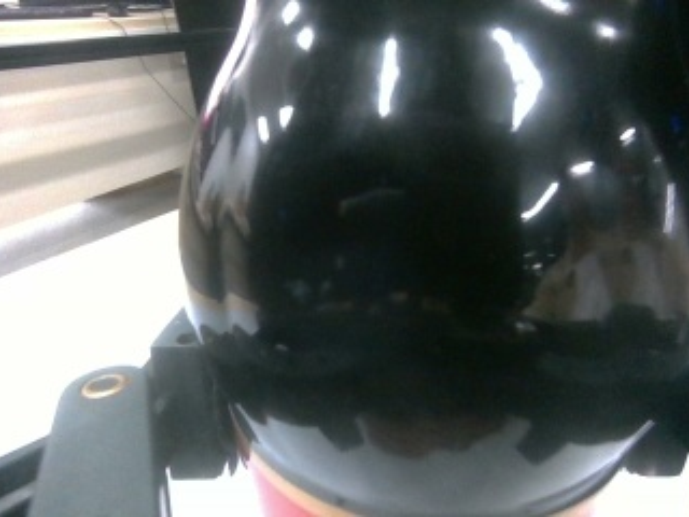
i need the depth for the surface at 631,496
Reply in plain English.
Around 20.5 centimetres.

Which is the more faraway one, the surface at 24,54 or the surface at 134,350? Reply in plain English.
Probably the surface at 24,54.

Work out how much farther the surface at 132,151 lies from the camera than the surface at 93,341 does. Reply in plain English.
Just about 130.5 centimetres.

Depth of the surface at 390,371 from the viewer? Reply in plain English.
The depth is 5.8 centimetres.

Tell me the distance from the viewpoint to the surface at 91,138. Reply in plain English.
147.4 centimetres, roughly.

